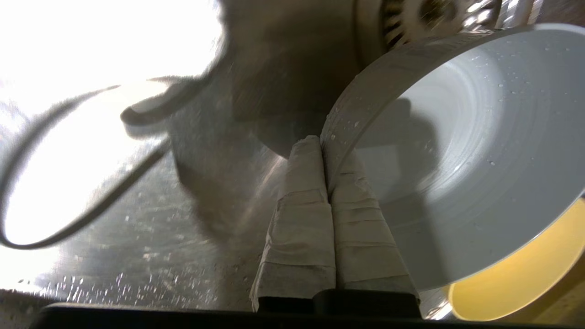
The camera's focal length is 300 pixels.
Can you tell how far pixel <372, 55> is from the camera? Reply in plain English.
From where the picture was taken, pixel <372, 55> is about 19.3 cm away.

